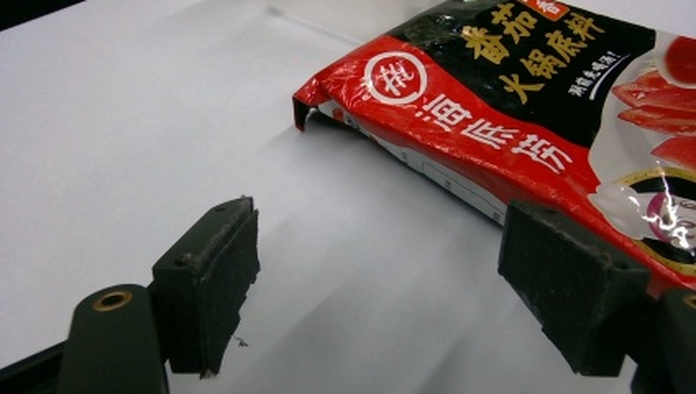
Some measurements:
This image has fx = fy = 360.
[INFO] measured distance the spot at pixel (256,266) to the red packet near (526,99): 13 centimeters
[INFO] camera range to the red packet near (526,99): 15 centimeters
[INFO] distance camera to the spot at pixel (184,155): 18 centimeters
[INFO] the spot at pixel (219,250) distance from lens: 7 centimeters
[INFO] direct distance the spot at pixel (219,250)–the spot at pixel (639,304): 8 centimeters
